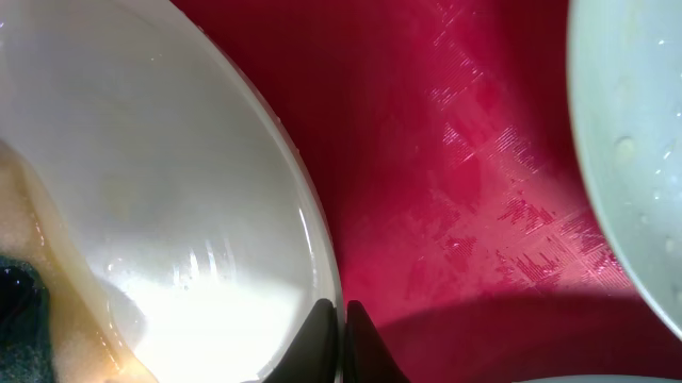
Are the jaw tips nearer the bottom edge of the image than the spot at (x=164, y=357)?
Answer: No.
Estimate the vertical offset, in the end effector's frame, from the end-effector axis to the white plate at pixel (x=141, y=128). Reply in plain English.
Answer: Shift 4.5 cm up.
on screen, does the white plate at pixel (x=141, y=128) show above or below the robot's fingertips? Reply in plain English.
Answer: The white plate at pixel (x=141, y=128) appears above the robot's fingertips in the image.
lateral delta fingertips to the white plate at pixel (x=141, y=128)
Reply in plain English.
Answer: Estimate: 5.9 cm left.
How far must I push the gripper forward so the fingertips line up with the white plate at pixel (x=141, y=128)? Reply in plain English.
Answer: 2.9 cm.
